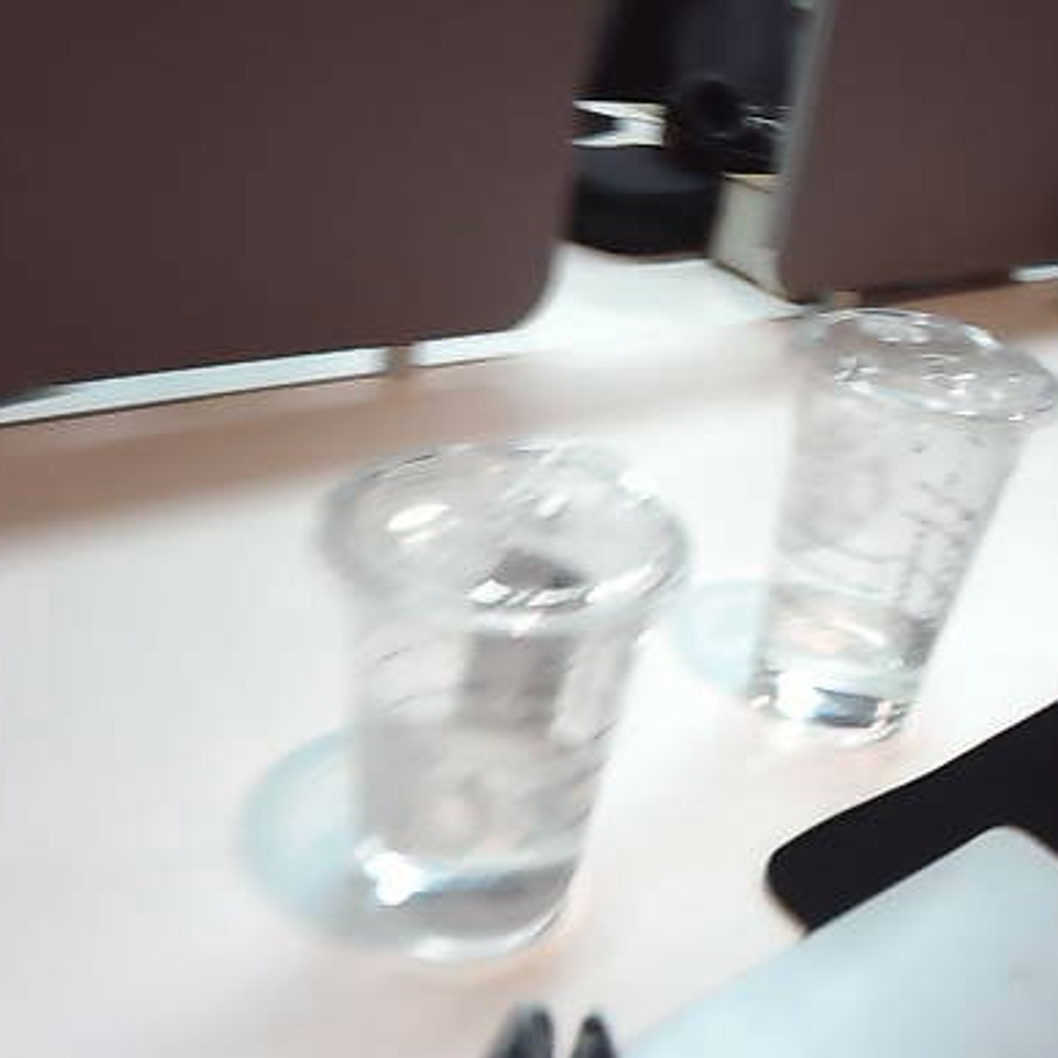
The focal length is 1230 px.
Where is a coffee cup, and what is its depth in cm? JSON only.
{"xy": [503, 691], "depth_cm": 30.7}
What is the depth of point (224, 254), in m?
0.611
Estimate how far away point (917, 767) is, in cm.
47.7
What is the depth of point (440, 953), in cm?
35.7
